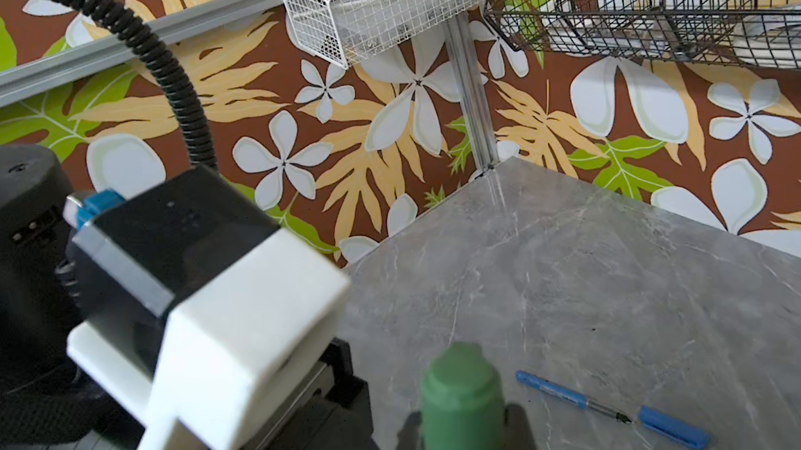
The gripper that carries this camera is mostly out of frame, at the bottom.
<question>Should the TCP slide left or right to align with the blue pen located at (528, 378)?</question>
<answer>Right</answer>
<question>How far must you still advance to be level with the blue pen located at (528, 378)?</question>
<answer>~0.297 meters</answer>
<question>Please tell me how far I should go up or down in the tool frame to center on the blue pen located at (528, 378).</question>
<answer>Down 0.321 meters</answer>
